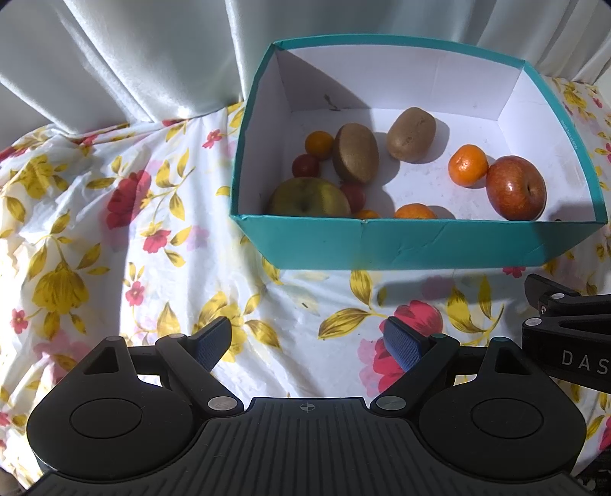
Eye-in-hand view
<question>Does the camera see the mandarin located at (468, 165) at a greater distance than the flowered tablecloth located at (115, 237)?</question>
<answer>no</answer>
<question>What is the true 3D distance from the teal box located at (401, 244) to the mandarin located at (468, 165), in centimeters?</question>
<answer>Between the teal box located at (401, 244) and the mandarin located at (468, 165), the distance is 13.1 cm.</answer>
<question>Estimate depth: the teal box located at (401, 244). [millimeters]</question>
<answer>The distance between the lens and the teal box located at (401, 244) is 183 mm.</answer>
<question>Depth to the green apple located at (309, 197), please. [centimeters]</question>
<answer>In this image, the depth of the green apple located at (309, 197) is roughly 22.1 cm.</answer>
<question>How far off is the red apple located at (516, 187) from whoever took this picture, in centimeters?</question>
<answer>The distance between the lens and the red apple located at (516, 187) is 20.6 cm.</answer>
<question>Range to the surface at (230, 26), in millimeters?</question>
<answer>From where the picture was taken, the surface at (230, 26) is about 227 mm away.</answer>
